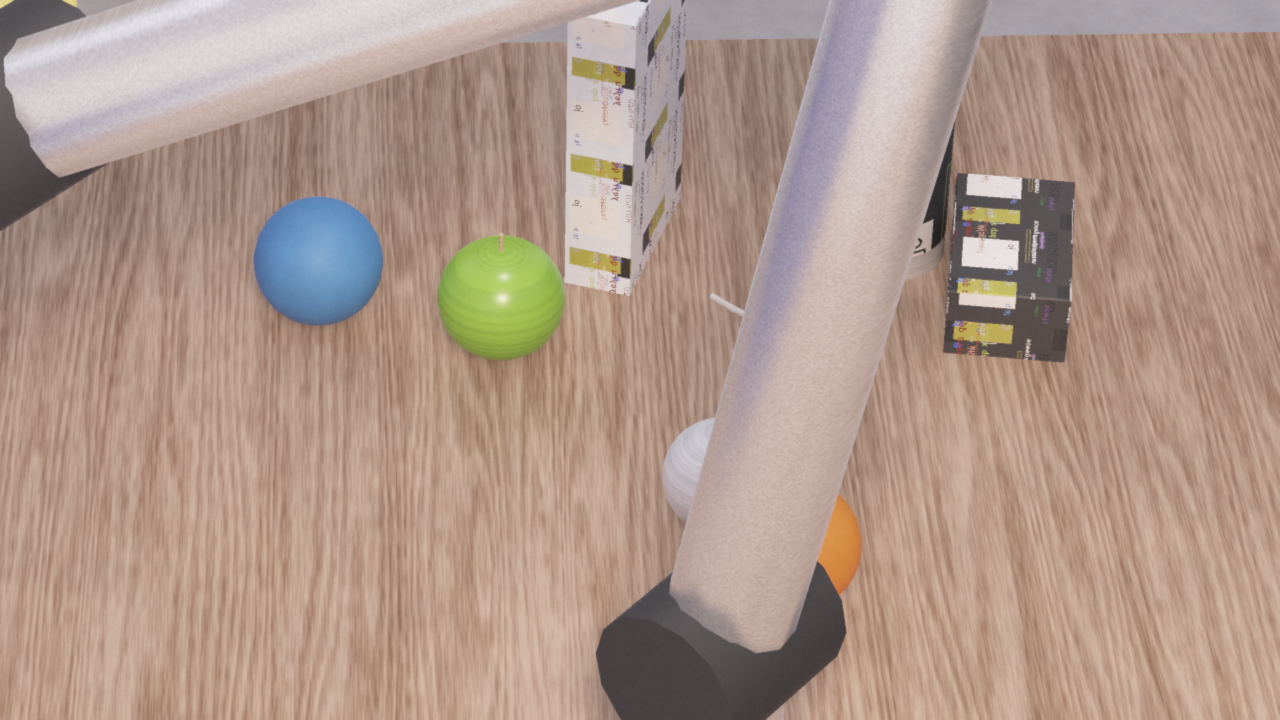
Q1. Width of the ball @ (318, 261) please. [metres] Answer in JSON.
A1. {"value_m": 0.07}

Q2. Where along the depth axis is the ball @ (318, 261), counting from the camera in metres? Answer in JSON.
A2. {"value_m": 1.99}

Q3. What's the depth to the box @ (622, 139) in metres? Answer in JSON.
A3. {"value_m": 2.00}

